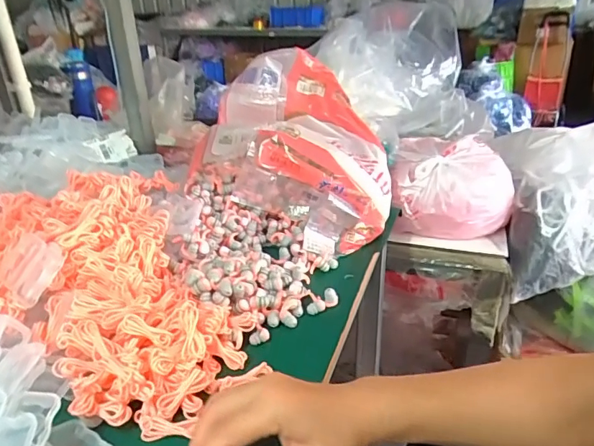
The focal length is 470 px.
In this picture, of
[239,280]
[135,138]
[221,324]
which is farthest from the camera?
[135,138]

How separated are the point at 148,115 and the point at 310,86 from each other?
1.018 feet

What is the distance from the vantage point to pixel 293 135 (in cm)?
62.5

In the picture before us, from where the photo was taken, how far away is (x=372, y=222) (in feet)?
2.001

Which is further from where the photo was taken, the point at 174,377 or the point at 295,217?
the point at 295,217

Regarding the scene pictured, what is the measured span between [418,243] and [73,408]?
57.8 cm

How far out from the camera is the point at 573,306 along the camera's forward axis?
2.633 ft

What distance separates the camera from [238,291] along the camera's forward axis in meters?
0.479

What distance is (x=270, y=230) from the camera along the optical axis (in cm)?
64.3

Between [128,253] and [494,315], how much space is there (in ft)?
1.973

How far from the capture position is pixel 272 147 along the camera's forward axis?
61.0 cm

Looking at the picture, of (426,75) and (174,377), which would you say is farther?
(426,75)

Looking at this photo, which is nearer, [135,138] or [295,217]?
[295,217]

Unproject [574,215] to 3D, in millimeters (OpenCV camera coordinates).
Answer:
(437, -12, 736)

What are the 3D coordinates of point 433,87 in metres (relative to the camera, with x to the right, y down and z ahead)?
(0.294, -0.291, 1.004)

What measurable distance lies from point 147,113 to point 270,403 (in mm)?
671

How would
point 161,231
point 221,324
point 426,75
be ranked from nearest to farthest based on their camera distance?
point 221,324
point 161,231
point 426,75

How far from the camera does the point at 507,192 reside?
2.515 ft

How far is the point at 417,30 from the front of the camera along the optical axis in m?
1.032

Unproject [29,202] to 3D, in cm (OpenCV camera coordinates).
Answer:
(-35.6, -2.7, 62.2)

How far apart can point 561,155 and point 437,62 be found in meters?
0.328

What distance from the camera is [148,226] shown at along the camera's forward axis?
545 mm

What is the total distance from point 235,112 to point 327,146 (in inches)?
6.87
